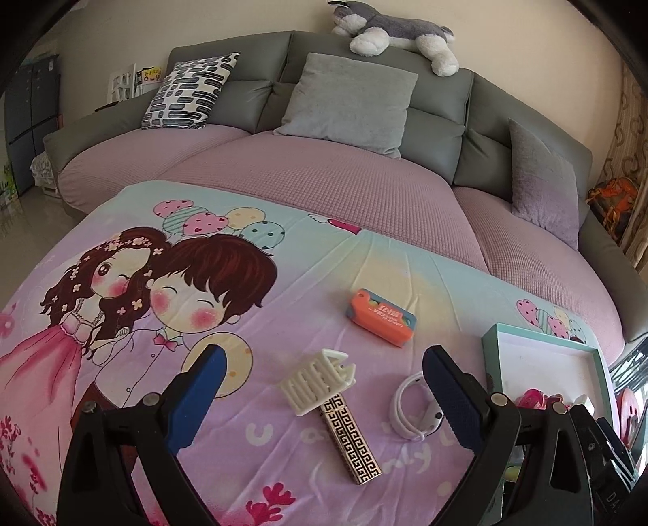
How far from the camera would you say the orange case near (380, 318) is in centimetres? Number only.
22.9

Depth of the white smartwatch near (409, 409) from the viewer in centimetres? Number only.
18.7

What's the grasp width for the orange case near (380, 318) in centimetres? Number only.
3.7

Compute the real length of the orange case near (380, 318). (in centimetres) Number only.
6.9

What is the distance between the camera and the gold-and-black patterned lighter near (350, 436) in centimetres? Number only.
15.7

